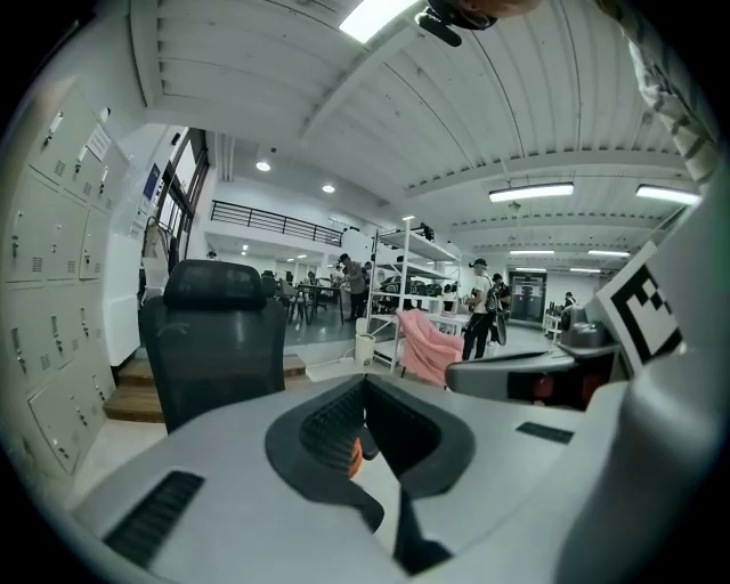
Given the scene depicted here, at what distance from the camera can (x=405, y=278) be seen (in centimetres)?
211.3

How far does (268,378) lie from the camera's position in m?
0.556

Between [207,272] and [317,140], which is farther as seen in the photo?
[317,140]

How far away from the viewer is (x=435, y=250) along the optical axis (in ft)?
8.834

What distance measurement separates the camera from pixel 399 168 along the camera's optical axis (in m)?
2.204

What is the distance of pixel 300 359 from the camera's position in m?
1.747

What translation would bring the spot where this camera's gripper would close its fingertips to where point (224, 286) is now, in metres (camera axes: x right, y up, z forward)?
(-0.485, 0.073, 0.387)

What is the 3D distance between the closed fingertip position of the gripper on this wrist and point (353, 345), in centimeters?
246.5

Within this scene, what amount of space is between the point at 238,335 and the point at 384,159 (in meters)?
2.638

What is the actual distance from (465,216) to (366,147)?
8.610 ft

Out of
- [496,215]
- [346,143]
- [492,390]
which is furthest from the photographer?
[496,215]

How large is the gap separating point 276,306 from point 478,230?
4.506 metres

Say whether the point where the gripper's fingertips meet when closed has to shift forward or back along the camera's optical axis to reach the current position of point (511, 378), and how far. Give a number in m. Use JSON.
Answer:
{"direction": "back", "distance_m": 0.026}

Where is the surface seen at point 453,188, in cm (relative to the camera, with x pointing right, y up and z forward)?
(134.6, 156.7, 220.2)

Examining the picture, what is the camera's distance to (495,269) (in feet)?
14.486

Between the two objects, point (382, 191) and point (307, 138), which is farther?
point (382, 191)

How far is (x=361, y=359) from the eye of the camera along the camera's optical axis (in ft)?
7.507

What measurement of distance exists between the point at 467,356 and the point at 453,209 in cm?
281.8

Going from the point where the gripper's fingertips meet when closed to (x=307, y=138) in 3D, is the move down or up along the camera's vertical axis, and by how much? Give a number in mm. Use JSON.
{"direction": "up", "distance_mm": 1818}

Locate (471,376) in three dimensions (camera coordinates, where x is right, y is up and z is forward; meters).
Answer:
(0.077, -0.061, 0.105)

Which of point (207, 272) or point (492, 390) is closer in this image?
point (492, 390)

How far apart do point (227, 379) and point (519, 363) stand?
0.715m

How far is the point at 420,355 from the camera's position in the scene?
5.171 feet

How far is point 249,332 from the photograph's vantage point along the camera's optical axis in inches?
21.78

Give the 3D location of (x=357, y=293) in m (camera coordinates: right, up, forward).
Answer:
(-0.133, -0.022, 3.621)

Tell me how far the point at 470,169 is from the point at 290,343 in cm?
333.8

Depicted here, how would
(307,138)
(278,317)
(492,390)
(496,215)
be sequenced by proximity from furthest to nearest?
(496,215), (307,138), (278,317), (492,390)
